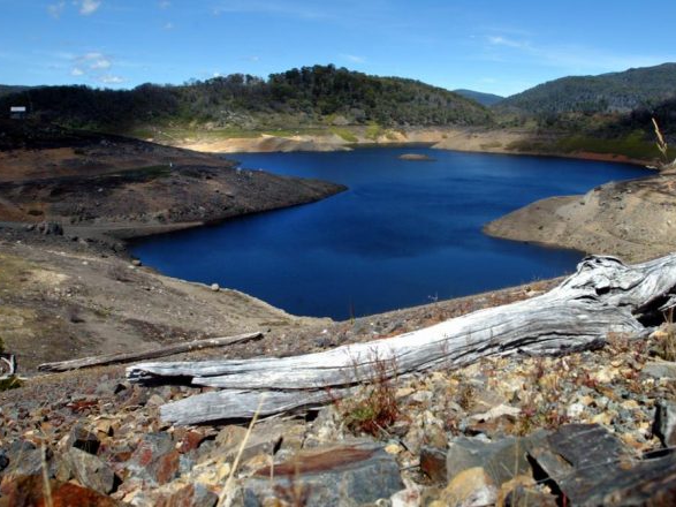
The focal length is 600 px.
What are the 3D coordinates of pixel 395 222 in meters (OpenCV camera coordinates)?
(4.51, -2.37, 46.37)

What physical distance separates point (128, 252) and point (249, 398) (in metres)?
36.1

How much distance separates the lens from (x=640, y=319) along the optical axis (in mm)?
5497

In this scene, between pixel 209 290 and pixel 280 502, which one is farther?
pixel 209 290

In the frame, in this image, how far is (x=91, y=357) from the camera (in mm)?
14629

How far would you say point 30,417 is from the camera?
19.3 ft

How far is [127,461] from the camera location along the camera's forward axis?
13.4 feet

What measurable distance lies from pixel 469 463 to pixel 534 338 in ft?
8.08

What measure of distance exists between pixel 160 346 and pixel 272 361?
12.8 meters

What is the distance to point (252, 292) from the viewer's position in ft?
97.4

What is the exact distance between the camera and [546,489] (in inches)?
99.9

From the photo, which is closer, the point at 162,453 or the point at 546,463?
the point at 546,463

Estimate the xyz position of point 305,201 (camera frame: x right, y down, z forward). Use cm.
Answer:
(-312, -520, 6009)

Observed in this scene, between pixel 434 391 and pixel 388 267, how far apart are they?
29134 millimetres

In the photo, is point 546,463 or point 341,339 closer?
point 546,463

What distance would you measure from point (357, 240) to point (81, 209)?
70.7ft

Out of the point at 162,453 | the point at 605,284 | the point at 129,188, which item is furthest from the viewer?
the point at 129,188

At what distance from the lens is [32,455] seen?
3.93 m

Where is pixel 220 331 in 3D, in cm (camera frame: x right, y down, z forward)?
(-374, 250, 1974)

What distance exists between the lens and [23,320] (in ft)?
57.9

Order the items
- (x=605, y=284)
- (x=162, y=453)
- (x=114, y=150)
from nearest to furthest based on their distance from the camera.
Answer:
1. (x=162, y=453)
2. (x=605, y=284)
3. (x=114, y=150)

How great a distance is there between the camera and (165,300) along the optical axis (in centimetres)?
2313

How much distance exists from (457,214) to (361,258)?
1608 centimetres
